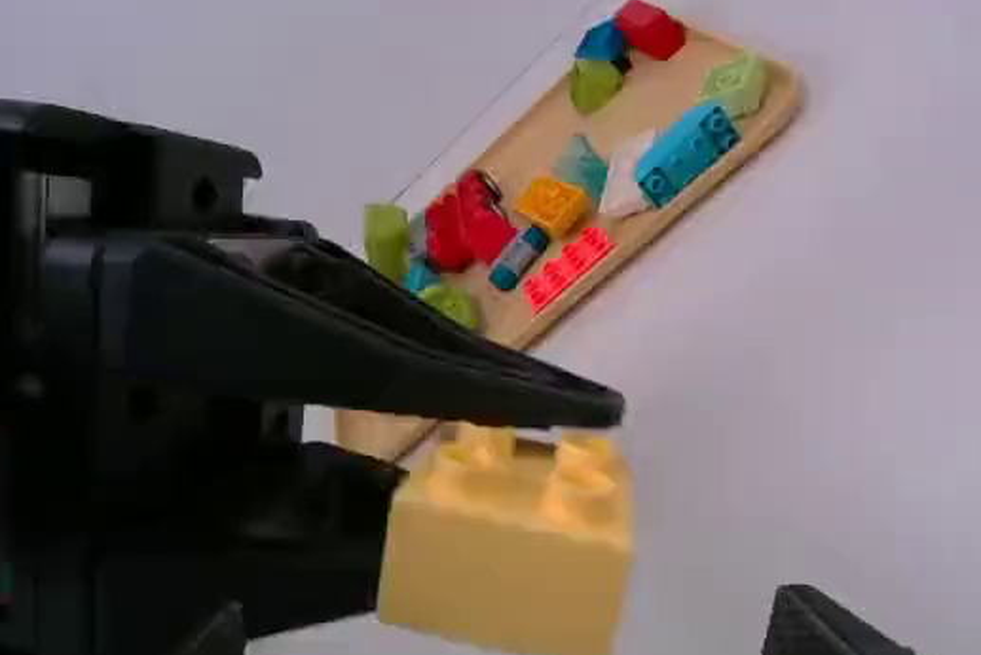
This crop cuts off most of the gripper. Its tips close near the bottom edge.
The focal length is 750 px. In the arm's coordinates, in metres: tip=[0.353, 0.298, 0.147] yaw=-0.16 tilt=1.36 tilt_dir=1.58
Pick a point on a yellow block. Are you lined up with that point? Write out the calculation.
Yellow block: at (553, 205)
Where the gripper would land if lowered vertically: (537, 648)
Offset right in the image ≈ -0.078 m (as if seen from straight overhead; perspective puts the point's pixel right of the landing spot)
Offset up in the image ≈ 0.390 m
Image right, in the arm's axes = (cos(yaw), sin(yaw)) = (cos(-0.16), sin(-0.16)) = (0.987, -0.159)
Image up, in the arm's axes = (-sin(yaw), cos(yaw)) = (0.159, 0.987)
Move = offset right × image right + offset up × image up = -0.078 × (0.987, -0.159) + 0.390 × (0.159, 0.987) = (-0.015, 0.397) m
New position = tip + move = (0.353, 0.298) + (-0.015, 0.397) = (0.338, 0.695) m
Distance to move = √((-0.015)² + 0.397²) = 0.397 m
Lined up (within 0.02 m)? 0.397 ≥ 0.02, so no
